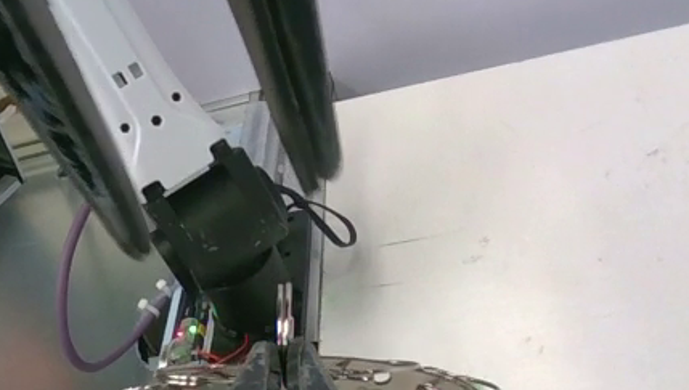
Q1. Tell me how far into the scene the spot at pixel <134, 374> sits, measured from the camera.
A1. 0.50 m.

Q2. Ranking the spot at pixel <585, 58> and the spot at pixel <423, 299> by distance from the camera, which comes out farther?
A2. The spot at pixel <585, 58>.

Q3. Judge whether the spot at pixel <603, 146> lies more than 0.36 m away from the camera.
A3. Yes.

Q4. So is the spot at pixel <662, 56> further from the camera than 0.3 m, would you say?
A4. Yes.

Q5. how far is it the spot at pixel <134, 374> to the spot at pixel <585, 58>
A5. 0.47 m.

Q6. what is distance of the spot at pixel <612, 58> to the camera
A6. 0.64 m.

